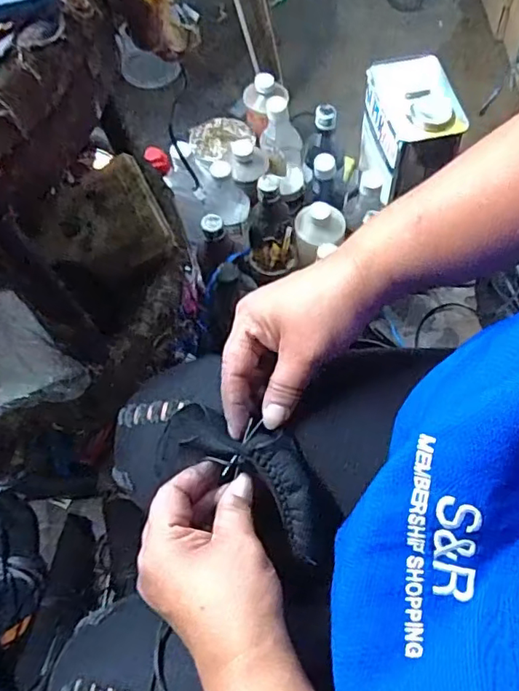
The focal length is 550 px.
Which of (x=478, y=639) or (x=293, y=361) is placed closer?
(x=478, y=639)

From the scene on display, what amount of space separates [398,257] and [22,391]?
348 millimetres

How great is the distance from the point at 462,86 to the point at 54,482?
1.057m

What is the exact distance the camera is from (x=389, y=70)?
0.793 metres

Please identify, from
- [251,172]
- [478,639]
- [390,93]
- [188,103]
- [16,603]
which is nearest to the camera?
[478,639]

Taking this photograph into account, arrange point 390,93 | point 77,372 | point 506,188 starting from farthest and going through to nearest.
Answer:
point 390,93 > point 77,372 > point 506,188

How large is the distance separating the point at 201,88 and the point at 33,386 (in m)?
0.809

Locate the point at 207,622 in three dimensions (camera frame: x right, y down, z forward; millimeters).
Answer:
(-24, 140, 272)

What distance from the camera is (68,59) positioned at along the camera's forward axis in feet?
1.231

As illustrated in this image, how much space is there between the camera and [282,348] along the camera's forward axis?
34.1 cm

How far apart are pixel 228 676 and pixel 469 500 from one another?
15.8cm

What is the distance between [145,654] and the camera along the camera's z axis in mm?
330

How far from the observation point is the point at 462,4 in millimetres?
1197

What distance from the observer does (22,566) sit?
0.741 metres

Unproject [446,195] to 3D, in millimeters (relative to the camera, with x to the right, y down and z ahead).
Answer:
(110, -85, 313)

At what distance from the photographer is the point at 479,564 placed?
0.190m

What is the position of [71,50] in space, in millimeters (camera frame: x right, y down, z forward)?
(-110, -178, 376)

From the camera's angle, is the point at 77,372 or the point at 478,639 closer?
the point at 478,639

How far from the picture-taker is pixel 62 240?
0.609m

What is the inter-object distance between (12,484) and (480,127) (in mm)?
976

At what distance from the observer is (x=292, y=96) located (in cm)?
108.8

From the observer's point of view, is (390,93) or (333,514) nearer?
(333,514)

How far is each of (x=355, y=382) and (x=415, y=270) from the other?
0.308 feet
